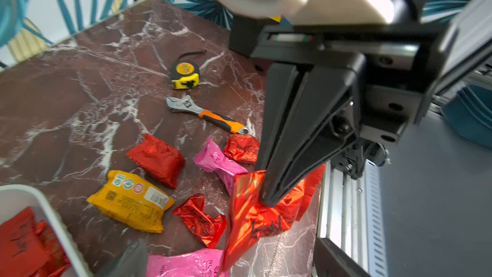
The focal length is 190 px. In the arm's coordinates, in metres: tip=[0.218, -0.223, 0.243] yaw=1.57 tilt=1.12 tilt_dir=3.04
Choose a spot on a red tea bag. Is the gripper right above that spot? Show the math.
Red tea bag: at (256, 220)
Going straight down, the gripper lands at: (225, 251)
Error right in the picture ≈ 0.018 m
Error up in the picture ≈ 0.015 m
Picture right, in the arm's axes = (cos(yaw), sin(yaw)) = (cos(1.57), sin(1.57)) = (0.001, 1.000)
Picture up, in the arm's axes = (-sin(yaw), cos(yaw)) = (-1.000, 0.001)
Move = error right × picture right + error up × picture up = 0.018 × (0.001, 1.000) + 0.015 × (-1.000, 0.001) = (-0.015, 0.018) m
Goal = tip + move = (0.218, -0.223) + (-0.015, 0.018) = (0.203, -0.205) m
Length of the move = √((-0.015)² + 0.018²) = 0.023 m
Lined up (within 0.02 m)? 0.023 ≥ 0.02, so no
